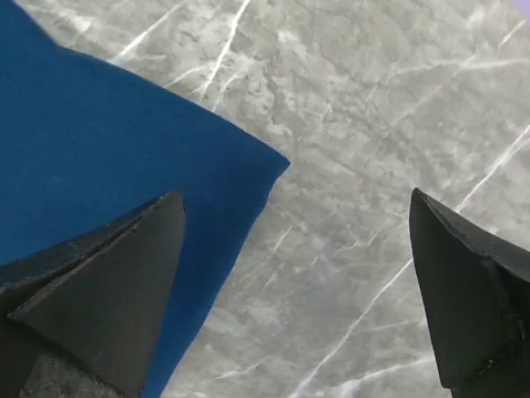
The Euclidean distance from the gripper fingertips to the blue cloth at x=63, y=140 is 105 millimeters.
